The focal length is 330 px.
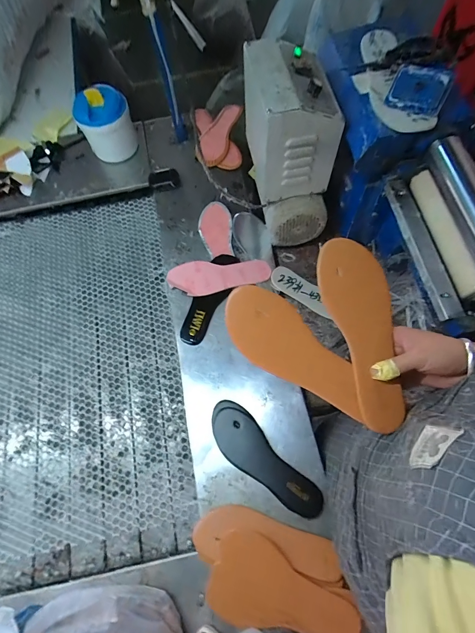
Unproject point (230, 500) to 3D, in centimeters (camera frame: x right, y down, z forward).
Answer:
(-1.4, 34.1, 60.2)

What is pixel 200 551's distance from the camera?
557 mm

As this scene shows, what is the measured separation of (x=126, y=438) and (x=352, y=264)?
563 mm

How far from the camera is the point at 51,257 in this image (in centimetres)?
85.0

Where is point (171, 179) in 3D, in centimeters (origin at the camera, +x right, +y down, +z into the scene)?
(-17.5, -36.4, 86.1)

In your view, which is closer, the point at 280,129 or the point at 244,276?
the point at 280,129

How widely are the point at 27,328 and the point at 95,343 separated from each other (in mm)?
178

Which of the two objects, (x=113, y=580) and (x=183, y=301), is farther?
(x=183, y=301)

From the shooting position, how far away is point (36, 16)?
1038 millimetres

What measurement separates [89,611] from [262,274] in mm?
684

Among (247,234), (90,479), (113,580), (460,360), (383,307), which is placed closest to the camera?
(460,360)

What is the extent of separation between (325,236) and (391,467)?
610 millimetres

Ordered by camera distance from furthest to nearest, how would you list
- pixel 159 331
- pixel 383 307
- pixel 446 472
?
1. pixel 159 331
2. pixel 383 307
3. pixel 446 472

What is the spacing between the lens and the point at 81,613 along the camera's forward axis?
48.8 cm

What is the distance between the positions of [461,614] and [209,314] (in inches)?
25.52

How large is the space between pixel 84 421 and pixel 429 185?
31.97 inches

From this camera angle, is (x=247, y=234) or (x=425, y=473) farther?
(x=247, y=234)

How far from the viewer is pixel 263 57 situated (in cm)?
53.8

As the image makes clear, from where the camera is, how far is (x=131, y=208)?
906mm

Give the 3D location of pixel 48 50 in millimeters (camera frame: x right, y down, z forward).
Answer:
(-726, -1018, 1246)

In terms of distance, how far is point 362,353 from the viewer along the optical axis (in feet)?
1.306

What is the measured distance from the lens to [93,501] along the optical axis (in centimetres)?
63.8

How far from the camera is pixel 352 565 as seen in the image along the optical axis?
0.400 metres
